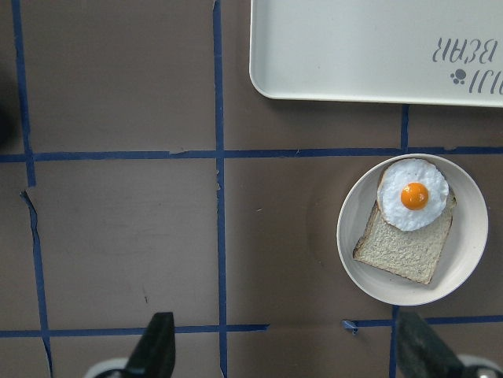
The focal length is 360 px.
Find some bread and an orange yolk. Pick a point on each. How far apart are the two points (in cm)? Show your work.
Bread: at (407, 253), depth: about 47.5 cm
Orange yolk: at (414, 193), depth: about 44.7 cm
Gap in the image plane: about 7.9 cm
Depth gap = 47.5 - 44.7 = 2.8 cm
Total distance = sqrt(gap in the image plane^2 + depth gap^2) = sqrt(7.9^2 + 2.8^2) = 8.4 cm
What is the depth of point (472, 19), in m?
0.456
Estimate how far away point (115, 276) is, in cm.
48.4
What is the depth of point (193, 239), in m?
0.481
